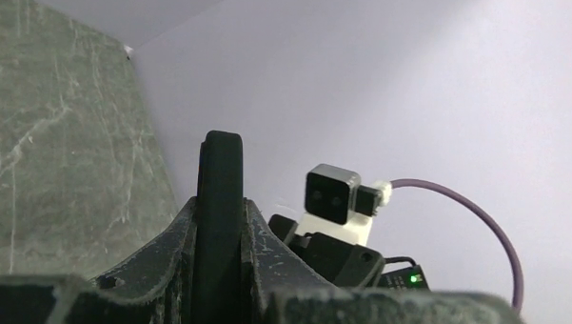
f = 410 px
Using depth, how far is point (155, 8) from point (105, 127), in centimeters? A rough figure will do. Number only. 28
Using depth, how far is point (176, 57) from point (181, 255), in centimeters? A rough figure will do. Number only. 89
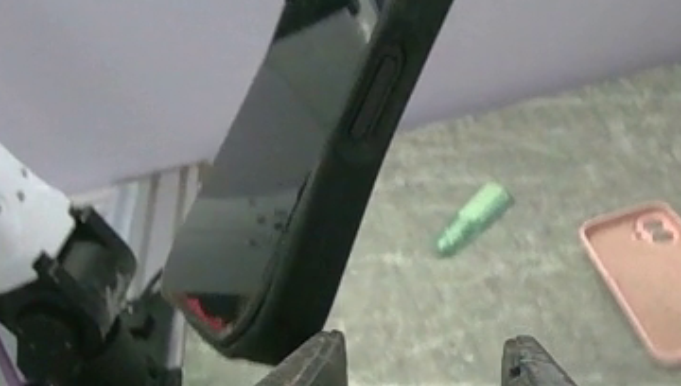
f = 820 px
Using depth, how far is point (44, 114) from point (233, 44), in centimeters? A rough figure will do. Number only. 19
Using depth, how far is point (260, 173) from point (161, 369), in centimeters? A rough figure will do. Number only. 49
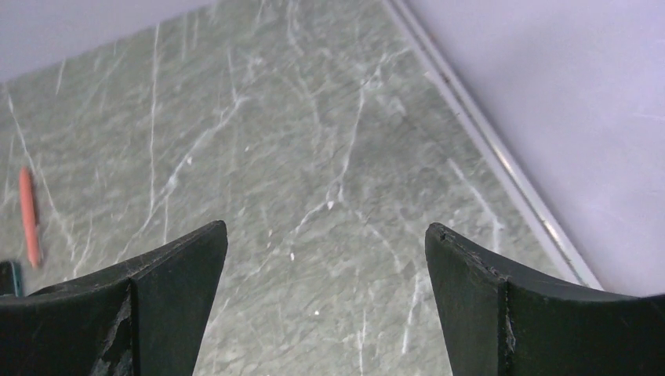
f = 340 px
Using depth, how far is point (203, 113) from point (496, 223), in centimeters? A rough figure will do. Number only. 40
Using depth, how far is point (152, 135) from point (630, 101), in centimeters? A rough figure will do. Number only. 53
